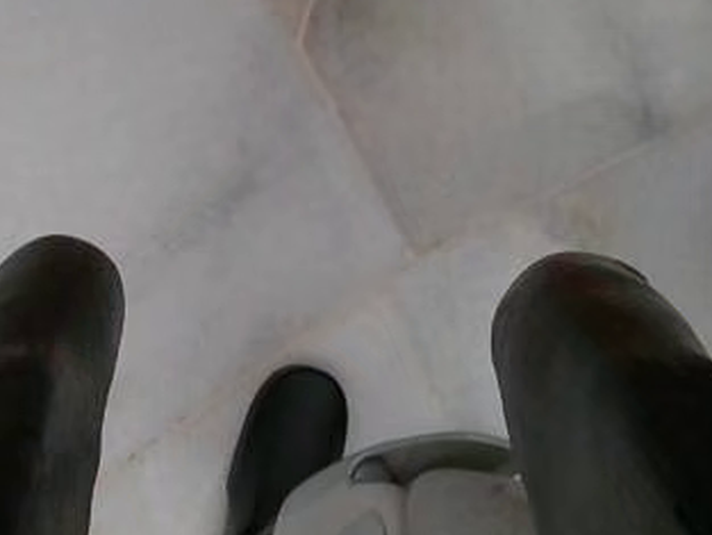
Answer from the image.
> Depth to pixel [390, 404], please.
Depth: 0.658 m.
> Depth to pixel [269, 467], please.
Depth: 0.596 m.
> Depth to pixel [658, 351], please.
Depth: 0.083 m.
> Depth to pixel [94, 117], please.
Depth: 0.620 m.
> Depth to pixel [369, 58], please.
Depth: 0.663 m.
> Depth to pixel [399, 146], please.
Depth: 0.666 m.
